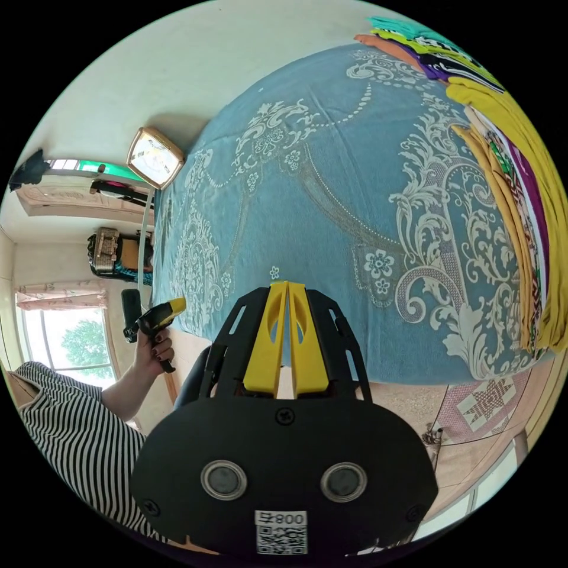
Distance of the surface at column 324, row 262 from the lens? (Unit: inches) approximately 10.9 inches
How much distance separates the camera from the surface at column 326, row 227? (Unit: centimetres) approximately 27.4 centimetres
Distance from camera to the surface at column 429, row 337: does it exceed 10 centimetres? yes
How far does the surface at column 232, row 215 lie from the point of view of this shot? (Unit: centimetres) approximately 43.4 centimetres
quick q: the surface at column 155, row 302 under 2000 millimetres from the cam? yes
